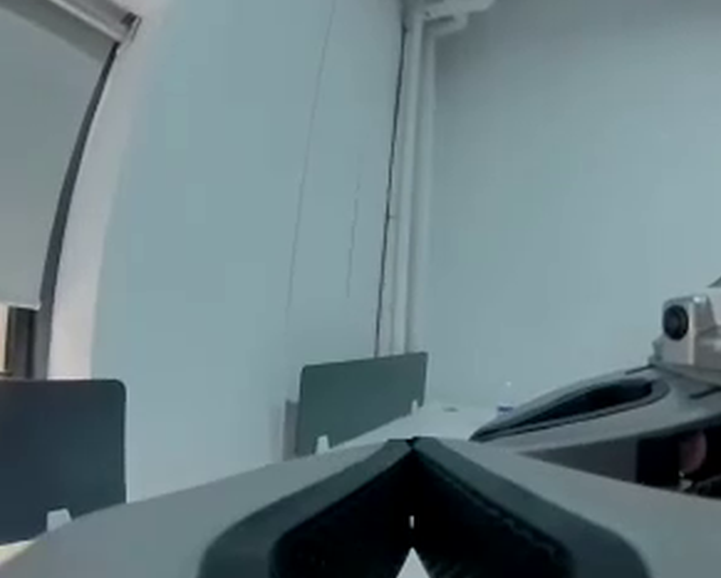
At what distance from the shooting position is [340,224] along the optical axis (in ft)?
4.052

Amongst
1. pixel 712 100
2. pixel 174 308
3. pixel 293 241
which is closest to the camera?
pixel 174 308

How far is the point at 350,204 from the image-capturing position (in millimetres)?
1290

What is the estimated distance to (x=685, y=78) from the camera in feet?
3.999

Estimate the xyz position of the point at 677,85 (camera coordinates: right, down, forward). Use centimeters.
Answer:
(148.2, -96.3, 123.6)

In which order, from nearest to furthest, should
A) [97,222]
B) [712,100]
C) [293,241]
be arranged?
[97,222]
[293,241]
[712,100]

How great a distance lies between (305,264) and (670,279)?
1434 mm

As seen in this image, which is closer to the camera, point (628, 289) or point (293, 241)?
point (293, 241)

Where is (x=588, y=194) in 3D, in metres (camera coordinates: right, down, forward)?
(0.994, -0.410, 1.417)

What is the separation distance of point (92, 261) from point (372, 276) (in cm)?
97.6

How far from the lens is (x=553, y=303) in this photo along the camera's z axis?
145.0 cm

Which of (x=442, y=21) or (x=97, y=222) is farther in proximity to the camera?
(x=442, y=21)

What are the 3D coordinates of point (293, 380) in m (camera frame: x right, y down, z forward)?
(-0.189, 0.257, 1.049)

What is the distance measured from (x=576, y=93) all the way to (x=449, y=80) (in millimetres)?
671

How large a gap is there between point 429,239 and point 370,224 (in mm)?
429

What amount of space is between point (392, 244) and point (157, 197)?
98.7cm

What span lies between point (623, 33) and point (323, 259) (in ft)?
6.214

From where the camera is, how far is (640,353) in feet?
4.136

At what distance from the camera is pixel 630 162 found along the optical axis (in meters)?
1.337

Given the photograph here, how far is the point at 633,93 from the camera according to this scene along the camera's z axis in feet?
4.401

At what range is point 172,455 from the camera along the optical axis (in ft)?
2.333

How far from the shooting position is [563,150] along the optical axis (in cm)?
148.2

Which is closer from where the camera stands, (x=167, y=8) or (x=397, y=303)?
(x=167, y=8)
